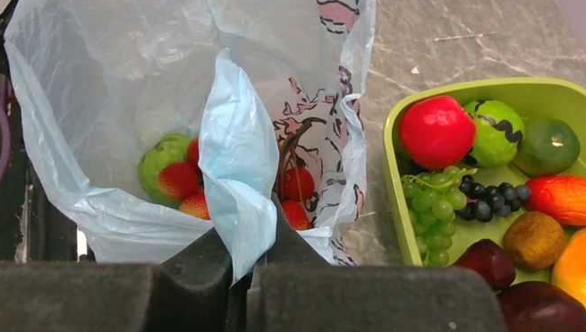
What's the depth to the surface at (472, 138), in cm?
It's about 40.6 centimeters away.
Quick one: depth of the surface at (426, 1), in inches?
Depth: 23.2 inches.
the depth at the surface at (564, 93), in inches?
Estimated at 18.5 inches.
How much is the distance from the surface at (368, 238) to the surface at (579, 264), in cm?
It's about 21.7 centimeters.
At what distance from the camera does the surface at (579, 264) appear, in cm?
42.2 centimeters, roughly.
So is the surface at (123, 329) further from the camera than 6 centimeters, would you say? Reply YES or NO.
NO
